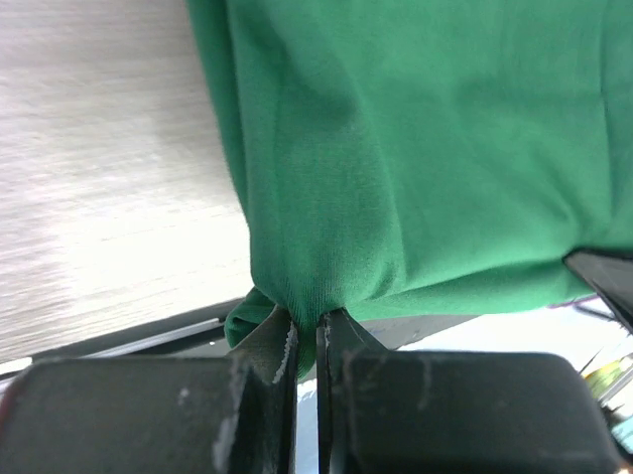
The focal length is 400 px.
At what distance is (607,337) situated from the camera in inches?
29.21

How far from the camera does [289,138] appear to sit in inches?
5.84

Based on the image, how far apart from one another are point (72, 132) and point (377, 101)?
134 mm

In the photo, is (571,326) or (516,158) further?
(571,326)

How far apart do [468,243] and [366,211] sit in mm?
70

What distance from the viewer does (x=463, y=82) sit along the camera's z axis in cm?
20.3

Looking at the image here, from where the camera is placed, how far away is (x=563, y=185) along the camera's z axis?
21.9 cm

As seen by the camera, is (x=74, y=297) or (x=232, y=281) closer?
(x=74, y=297)

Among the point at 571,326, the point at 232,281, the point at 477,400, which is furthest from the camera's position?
the point at 571,326

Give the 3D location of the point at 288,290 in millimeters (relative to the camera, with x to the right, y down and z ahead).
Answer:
(-8, 16, 120)

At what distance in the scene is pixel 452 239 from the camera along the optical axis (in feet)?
0.594

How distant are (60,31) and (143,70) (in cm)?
3.0

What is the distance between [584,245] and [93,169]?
0.265 metres

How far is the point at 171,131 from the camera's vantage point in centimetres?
18.3

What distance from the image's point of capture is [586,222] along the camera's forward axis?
22.1 centimetres

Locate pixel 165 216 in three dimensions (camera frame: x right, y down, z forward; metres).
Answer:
(-0.080, -0.011, 0.211)

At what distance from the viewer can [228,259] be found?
24.7 cm

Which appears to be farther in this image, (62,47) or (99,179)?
(99,179)

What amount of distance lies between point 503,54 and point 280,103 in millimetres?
133

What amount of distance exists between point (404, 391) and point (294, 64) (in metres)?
0.152

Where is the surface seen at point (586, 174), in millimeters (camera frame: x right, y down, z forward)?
(153, -36, 222)

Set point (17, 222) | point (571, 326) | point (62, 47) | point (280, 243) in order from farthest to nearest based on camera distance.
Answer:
point (571, 326) > point (17, 222) > point (62, 47) > point (280, 243)

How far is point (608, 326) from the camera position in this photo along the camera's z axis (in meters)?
0.697
